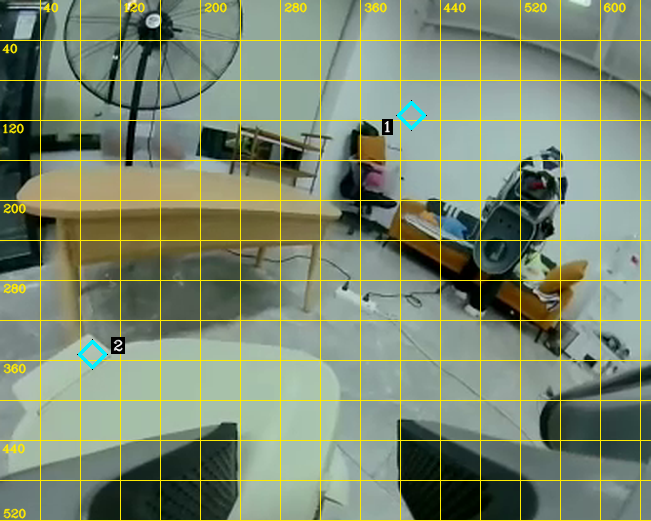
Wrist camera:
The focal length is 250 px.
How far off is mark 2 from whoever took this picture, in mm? 183 mm
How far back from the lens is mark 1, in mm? 2762 mm
